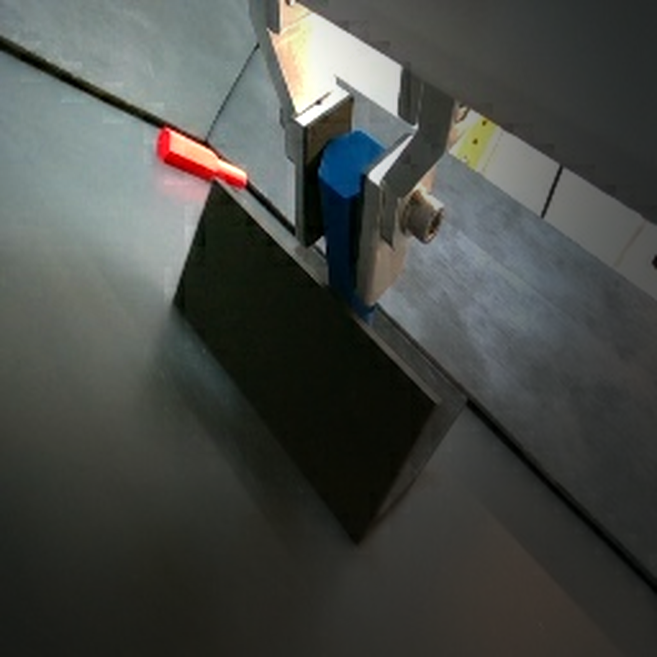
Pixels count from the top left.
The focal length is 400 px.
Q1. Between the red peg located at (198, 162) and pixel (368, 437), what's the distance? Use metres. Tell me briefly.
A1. ~0.311 m

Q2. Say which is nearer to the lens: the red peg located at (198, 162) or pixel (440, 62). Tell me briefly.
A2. Pretty sure it's pixel (440, 62).

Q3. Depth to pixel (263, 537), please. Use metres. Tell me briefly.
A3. 0.121 m from the camera.

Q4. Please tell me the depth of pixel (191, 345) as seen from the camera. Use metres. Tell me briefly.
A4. Maybe 0.174 m.

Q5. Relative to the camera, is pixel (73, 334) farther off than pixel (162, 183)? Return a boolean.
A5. false

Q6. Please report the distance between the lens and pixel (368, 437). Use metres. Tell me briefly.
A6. I'd say 0.140 m.

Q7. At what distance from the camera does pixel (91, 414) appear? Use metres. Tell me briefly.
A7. It's roughly 0.117 m from the lens.

